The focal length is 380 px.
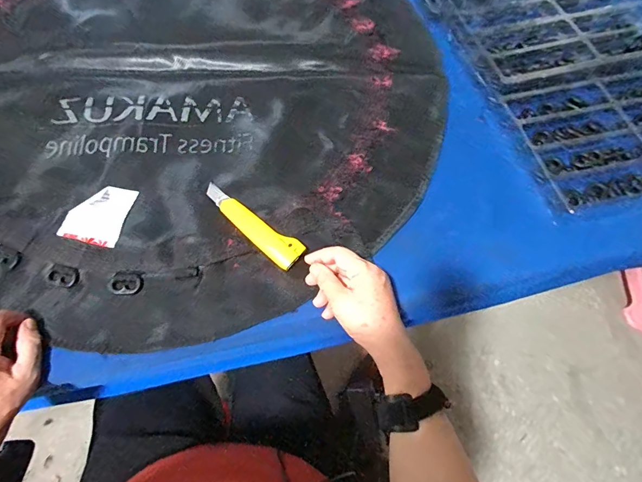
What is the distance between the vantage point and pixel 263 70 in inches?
25.47

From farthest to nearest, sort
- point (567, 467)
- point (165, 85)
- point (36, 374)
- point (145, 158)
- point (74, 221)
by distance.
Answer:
1. point (567, 467)
2. point (165, 85)
3. point (145, 158)
4. point (74, 221)
5. point (36, 374)

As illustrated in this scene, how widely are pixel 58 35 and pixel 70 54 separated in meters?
0.04

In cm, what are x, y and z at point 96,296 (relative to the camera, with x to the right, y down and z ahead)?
(-28.1, 6.9, 45.6)

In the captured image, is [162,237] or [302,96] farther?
[302,96]

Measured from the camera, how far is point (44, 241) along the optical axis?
487mm

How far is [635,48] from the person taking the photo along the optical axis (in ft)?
2.08

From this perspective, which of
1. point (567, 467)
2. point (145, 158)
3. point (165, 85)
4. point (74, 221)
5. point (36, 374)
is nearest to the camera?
point (36, 374)

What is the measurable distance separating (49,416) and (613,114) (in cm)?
143.2

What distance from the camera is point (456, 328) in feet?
3.87

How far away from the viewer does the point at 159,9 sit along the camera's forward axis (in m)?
0.74

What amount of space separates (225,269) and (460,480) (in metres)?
0.34

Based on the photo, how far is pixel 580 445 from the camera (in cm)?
110.3

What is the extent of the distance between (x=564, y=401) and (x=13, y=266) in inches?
53.44

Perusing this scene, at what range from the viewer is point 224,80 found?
2.036ft

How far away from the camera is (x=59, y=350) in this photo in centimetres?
41.9

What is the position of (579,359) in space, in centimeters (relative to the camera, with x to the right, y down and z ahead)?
(76.5, 35.2, 117.7)

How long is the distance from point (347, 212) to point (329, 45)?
0.34 metres

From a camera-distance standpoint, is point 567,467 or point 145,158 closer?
point 145,158

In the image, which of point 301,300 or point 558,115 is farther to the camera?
point 558,115

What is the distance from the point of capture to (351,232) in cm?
51.0

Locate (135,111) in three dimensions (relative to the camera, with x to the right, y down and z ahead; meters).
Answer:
(-0.288, -0.201, 0.566)

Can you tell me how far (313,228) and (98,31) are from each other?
0.57 meters
